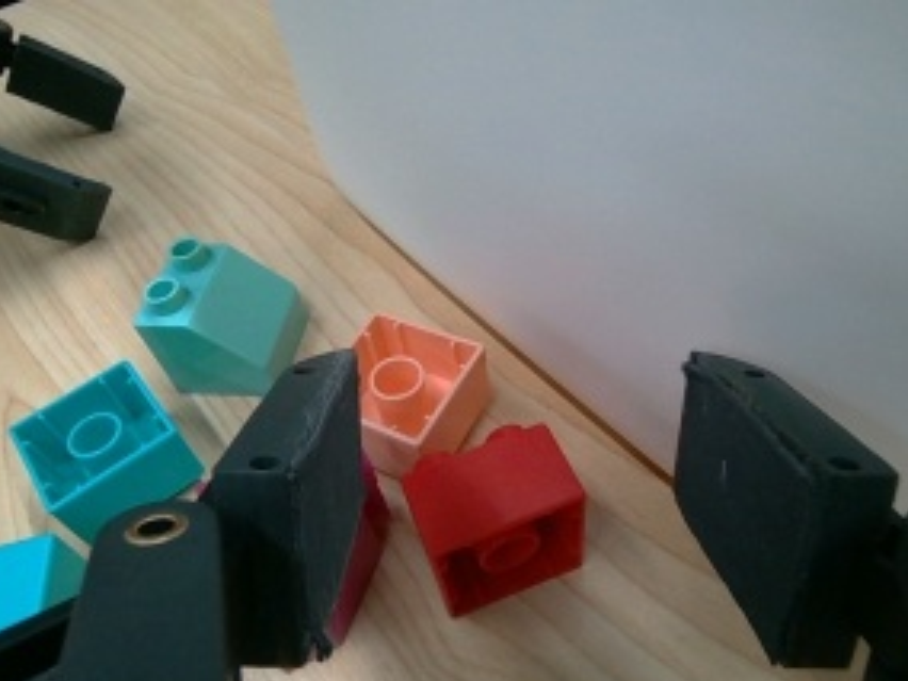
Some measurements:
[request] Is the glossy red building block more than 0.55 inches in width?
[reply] yes
